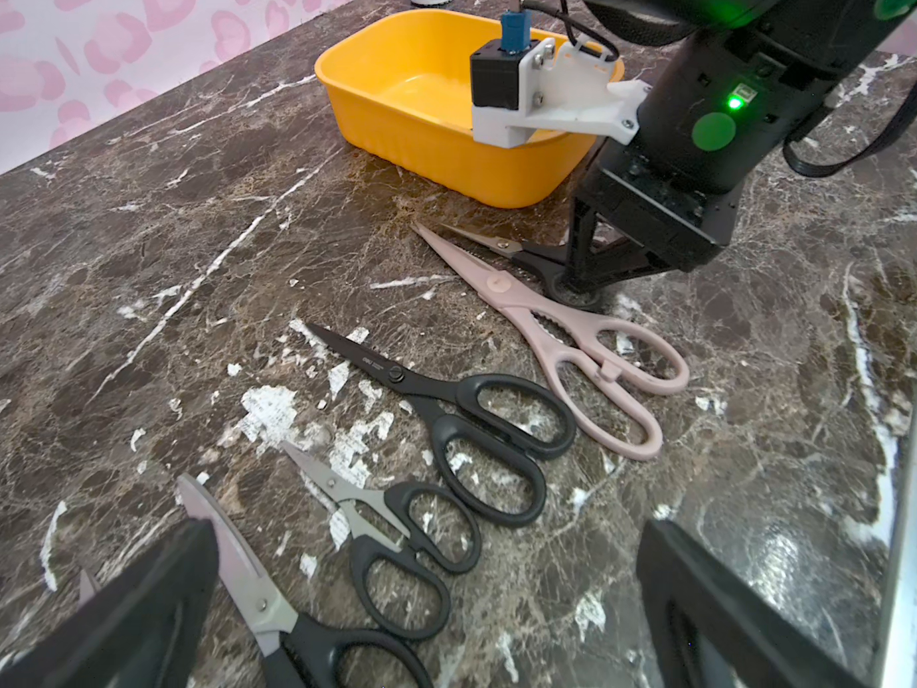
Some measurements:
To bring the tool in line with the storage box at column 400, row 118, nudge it left.
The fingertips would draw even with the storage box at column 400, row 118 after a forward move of 30cm.
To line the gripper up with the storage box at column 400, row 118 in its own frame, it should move 2cm left and 4cm up.
